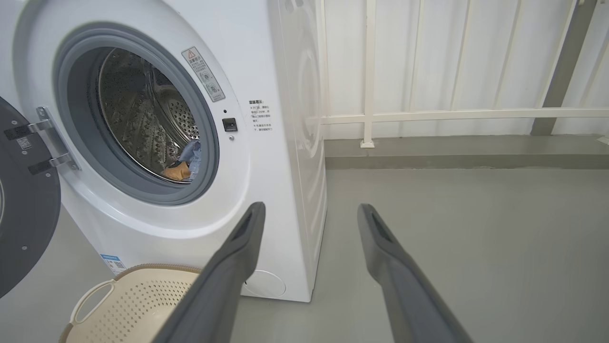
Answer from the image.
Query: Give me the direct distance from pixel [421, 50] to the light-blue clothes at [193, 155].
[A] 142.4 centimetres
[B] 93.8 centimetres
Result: B
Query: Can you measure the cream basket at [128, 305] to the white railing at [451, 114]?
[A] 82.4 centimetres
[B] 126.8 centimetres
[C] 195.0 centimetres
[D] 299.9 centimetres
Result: B
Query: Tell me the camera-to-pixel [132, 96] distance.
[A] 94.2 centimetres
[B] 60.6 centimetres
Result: B
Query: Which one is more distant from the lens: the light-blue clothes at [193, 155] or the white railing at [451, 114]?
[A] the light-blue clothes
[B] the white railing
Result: B
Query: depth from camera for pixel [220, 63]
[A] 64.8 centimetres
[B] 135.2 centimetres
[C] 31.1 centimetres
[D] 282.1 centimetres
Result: C
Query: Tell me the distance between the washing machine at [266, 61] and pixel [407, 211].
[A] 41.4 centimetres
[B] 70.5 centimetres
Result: B
